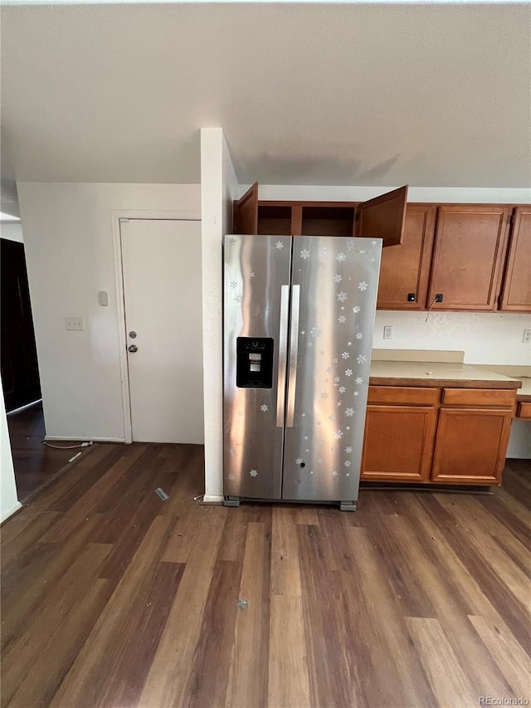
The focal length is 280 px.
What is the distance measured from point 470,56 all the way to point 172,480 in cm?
298

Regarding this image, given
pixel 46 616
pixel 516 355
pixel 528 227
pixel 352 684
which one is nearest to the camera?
pixel 352 684

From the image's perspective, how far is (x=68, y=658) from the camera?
116 cm

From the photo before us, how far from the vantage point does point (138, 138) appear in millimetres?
1765

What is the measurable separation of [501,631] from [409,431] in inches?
42.4

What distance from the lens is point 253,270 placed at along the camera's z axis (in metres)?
1.72

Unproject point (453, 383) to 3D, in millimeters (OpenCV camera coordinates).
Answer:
(1364, 217, 2062)

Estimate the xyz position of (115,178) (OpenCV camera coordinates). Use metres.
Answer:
(-1.28, -1.50, 2.42)

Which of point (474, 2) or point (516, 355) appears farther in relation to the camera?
point (516, 355)

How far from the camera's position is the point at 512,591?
1.49m

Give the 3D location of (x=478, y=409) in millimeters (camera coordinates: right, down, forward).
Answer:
(1565, 409, 2090)

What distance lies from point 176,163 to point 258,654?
288cm

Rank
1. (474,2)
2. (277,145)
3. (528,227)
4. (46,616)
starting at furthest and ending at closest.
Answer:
(528,227), (277,145), (46,616), (474,2)

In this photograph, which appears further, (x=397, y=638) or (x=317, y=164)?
(x=317, y=164)

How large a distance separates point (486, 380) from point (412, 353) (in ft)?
2.13

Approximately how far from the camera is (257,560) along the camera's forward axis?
162 cm

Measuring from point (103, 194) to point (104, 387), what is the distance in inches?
69.9

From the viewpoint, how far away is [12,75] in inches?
50.2

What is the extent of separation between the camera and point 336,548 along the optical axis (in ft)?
5.63

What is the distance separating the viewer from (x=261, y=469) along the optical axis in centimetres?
196

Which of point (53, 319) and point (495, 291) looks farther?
point (53, 319)

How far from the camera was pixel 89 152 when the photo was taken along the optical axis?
1977 millimetres

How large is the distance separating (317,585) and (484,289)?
2.43 metres
